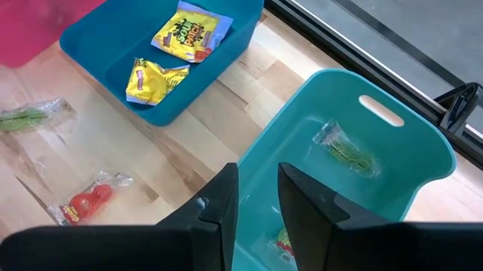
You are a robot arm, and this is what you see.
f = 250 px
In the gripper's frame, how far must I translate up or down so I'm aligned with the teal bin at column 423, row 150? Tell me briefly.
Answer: Move 3.7 cm down.
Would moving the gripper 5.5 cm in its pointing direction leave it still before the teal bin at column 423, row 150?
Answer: Yes
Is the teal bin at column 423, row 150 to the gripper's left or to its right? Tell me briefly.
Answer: Hmm, right.
